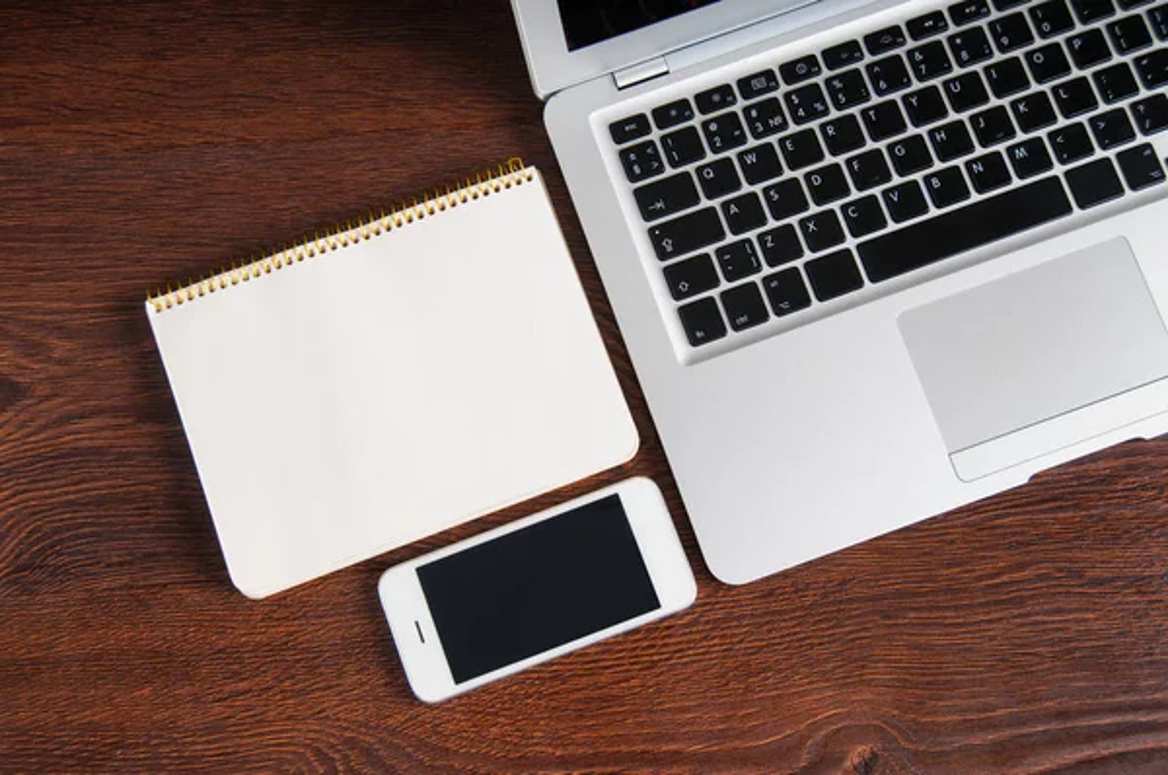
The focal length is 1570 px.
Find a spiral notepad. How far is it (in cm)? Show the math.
Location: (388, 380)
Endpoints: (193, 454), (586, 302)
Apparent span = √((586 − 193)² + (454 − 302)²) = 421 px
True span ≈ 17.6 cm
Depth = focal length × true span / apparent span = 1570 × 17.6 / 421 = 65.6 cm
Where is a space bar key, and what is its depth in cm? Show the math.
Location: (964, 228)
Endpoints: (865, 263), (1065, 193)
Apparent span = √((1065 − 865)² + (263 − 193)²) = 212 px
True span ≈ 8.8 cm
Depth = focal length × true span / apparent span = 1570 × 8.8 / 212 = 65.2 cm
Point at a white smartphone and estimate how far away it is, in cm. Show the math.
Location: (534, 589)
Endpoints: (394, 639), (674, 534)
Apparent span = √((674 − 394)² + (639 − 534)²) = 299 px
True span ≈ 12.5 cm
Depth = focal length × true span / apparent span = 1570 × 12.5 / 299 = 65.6 cm
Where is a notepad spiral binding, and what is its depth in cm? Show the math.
Location: (349, 232)
Endpoints: (150, 302), (528, 170)
Apparent span = √((528 − 150)² + (302 − 170)²) = 400 px
True span ≈ 16.9 cm
Depth = focal length × true span / apparent span = 1570 × 16.9 / 400 = 66.3 cm
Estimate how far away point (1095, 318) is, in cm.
64.9
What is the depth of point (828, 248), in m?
0.647
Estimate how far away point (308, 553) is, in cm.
64.9
